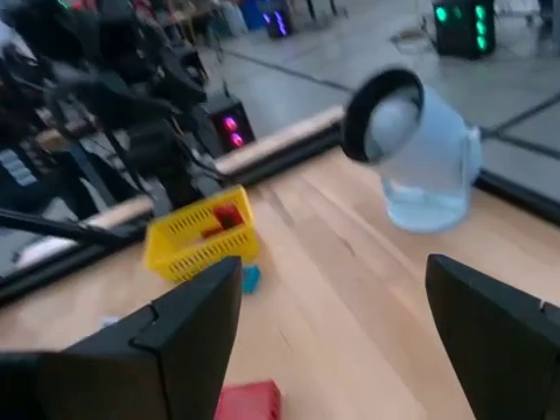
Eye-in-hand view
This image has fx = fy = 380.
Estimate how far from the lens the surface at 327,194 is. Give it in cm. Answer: Around 59.7 cm.
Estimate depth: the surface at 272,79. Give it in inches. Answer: Around 177.1 in.
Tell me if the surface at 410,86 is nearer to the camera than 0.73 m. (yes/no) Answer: Yes.
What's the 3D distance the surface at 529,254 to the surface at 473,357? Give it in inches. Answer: Around 14.5 in.
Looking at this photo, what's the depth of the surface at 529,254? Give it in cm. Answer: Around 37.7 cm.
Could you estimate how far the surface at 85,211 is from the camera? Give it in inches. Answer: Around 79.7 in.
